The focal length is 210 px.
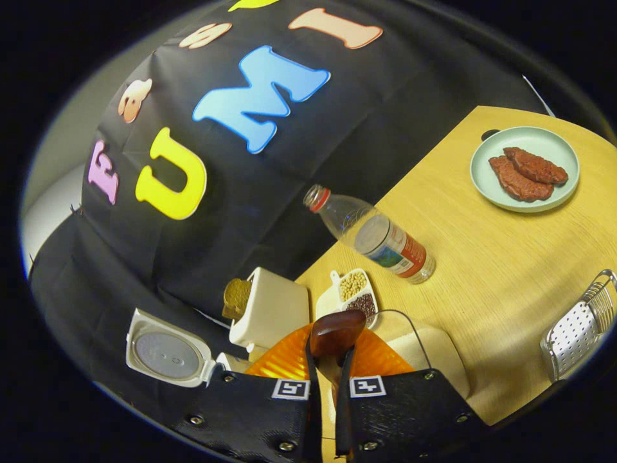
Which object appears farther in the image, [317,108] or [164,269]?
[164,269]

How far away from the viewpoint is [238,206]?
2.064 feet

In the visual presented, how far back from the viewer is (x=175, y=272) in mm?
749

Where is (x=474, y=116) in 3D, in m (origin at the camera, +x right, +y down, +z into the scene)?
(0.417, -0.349, 0.319)

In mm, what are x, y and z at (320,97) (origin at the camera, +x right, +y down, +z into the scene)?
(21, -410, 450)

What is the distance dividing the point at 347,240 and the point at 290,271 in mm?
543

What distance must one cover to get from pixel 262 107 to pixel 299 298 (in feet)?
1.90

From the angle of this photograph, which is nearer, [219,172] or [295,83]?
[295,83]

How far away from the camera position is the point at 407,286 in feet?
0.96

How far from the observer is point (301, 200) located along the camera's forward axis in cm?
61.1

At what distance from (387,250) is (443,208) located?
7.05 inches

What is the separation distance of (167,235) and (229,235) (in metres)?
0.29

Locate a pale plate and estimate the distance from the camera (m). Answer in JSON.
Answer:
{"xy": [486, 186], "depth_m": 0.222}

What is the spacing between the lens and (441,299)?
22.5 centimetres

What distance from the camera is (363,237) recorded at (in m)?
0.23

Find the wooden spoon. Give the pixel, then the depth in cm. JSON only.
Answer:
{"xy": [335, 334], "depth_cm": 9.1}

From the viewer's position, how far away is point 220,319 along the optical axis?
0.81 meters

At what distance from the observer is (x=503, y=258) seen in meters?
0.17

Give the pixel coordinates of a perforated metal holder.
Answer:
[576,332]

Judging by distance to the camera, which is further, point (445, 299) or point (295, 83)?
point (295, 83)

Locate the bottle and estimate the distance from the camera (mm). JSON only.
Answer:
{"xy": [374, 235], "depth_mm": 224}
